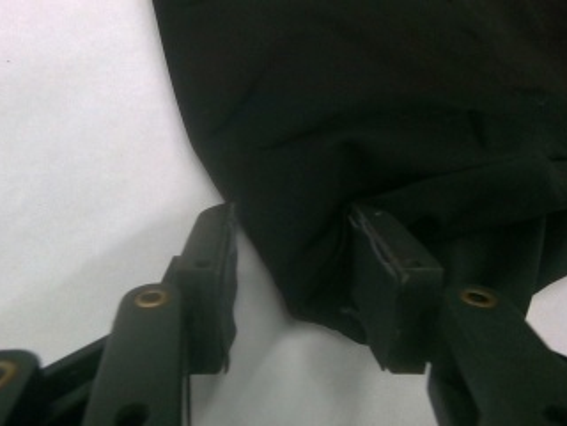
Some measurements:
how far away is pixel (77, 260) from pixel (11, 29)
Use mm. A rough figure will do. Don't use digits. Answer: Eighty-five millimetres.
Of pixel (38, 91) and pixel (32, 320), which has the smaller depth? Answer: Pixel (32, 320).
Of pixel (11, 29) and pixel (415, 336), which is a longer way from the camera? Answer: Pixel (11, 29).
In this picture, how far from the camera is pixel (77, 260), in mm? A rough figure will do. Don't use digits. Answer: Ninety-nine millimetres.
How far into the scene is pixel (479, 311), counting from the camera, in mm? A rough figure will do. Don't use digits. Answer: Sixty-seven millimetres.
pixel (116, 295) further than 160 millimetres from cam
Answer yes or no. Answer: No.
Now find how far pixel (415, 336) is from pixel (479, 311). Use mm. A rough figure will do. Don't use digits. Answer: Twelve millimetres.
